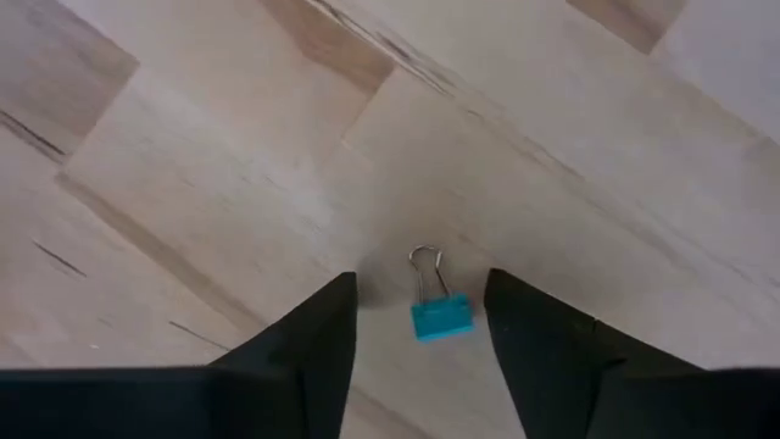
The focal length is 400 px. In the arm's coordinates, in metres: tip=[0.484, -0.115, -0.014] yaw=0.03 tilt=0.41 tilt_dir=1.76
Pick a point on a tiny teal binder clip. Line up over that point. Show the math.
Tiny teal binder clip: at (440, 316)
Spot straight below the gripper: (429, 291)
Gap right in the picture ≈ 0.003 m
Gap up in the picture ≈ -0.006 m
Picture right, in the arm's axes = (cos(yaw), sin(yaw)) = (cos(0.03), sin(0.03)) = (1.000, 0.030)
Picture up, in the arm's axes = (-sin(yaw), cos(yaw)) = (-0.030, 1.000)
Move = gap right × picture right + gap up × picture up = 0.003 × (1.000, 0.030) + (-0.006) × (-0.030, 1.000) = (0.003, -0.006) m
Goal = tip + move = (0.484, -0.115) + (0.003, -0.006) = (0.487, -0.121) m
Length of the move = √(0.003² + (-0.006)²) = 0.007 m
Lined up to begin with (within 0.02 m)? 0.007 < 0.02, so yes
